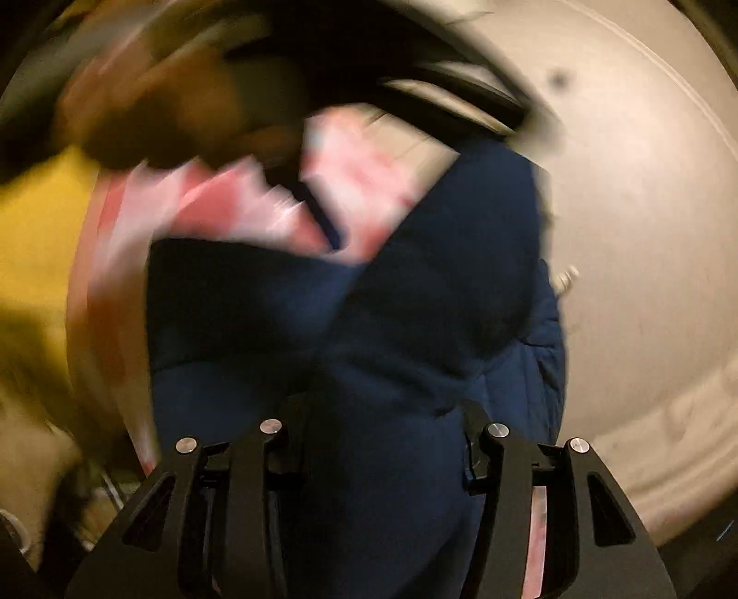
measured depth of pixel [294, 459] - 7.3cm
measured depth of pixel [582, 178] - 99.9cm
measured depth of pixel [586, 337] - 98.8cm
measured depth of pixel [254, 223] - 25.6cm
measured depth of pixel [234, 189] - 24.3cm
